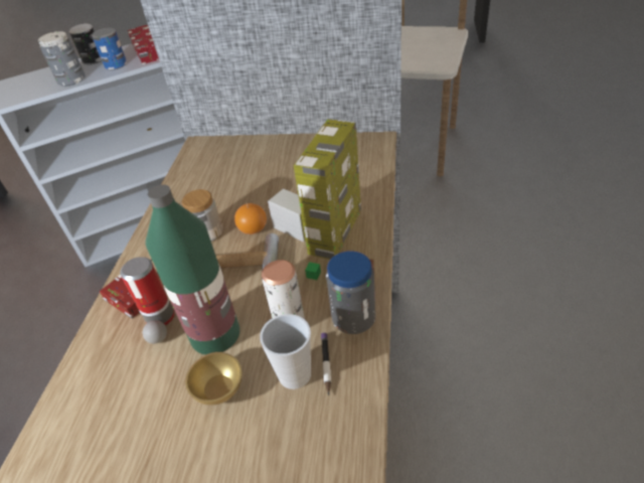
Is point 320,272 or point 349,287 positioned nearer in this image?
point 349,287

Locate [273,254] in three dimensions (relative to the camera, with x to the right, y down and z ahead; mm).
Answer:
(-94, 24, 978)

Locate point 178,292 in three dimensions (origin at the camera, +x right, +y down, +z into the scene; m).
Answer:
(-0.210, 0.074, 0.743)

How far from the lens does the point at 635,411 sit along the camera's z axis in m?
1.353

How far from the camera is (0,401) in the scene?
1.550 m

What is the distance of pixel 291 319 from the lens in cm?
76.5

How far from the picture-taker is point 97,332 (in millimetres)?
910

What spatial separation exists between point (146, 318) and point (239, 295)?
0.168m

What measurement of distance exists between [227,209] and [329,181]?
34.3cm

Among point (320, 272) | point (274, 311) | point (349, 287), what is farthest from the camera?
point (320, 272)

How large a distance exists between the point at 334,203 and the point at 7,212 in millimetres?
1973

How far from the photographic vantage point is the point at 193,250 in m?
0.701

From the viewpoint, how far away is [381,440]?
0.719 metres

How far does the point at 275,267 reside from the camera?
2.618 feet

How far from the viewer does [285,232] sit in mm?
1054

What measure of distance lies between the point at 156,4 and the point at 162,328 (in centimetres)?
74.3

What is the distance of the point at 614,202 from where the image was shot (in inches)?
76.26

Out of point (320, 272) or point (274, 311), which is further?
point (320, 272)

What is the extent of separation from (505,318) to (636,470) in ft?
1.664

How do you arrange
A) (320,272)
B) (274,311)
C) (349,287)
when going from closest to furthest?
(349,287), (274,311), (320,272)

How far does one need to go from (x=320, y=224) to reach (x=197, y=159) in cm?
50.9

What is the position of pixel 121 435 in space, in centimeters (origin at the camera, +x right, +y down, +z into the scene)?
(-30.1, 29.0, 76.1)
